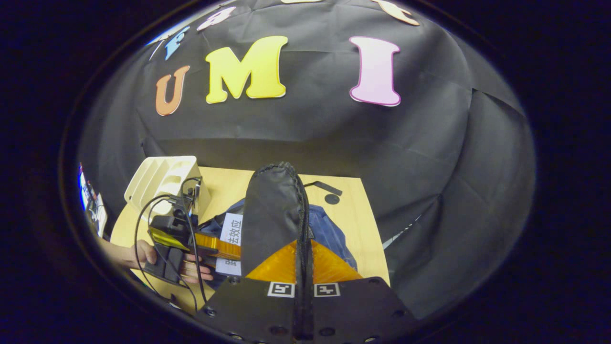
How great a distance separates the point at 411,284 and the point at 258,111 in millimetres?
1128

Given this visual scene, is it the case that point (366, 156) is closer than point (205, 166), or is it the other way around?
point (366, 156)

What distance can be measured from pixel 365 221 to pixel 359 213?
0.143ft

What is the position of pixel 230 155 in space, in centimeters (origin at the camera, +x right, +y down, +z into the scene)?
(-34.2, -17.2, 67.8)

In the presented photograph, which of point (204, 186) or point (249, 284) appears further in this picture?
point (204, 186)

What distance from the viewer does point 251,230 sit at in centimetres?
17.6

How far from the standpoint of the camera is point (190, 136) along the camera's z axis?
0.623 meters

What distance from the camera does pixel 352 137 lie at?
0.523 m

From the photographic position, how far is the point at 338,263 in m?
0.098

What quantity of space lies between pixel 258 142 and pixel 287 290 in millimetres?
629

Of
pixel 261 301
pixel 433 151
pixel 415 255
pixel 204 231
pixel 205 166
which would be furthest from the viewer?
pixel 205 166

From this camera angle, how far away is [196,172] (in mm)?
450

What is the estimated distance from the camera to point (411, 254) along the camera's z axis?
0.604 m

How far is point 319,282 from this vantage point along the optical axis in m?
0.075

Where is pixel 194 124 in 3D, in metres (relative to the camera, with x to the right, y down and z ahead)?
(-0.538, -0.350, 0.583)

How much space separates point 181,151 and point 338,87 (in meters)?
0.835

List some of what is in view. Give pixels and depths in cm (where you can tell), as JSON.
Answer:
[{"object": "cream bookshelf", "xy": [162, 179]}, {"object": "schoolbag", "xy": [329, 234], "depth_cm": 40.7}, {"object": "wooden table", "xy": [353, 239], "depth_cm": 43.7}, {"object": "book", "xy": [231, 231]}]

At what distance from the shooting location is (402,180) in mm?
588
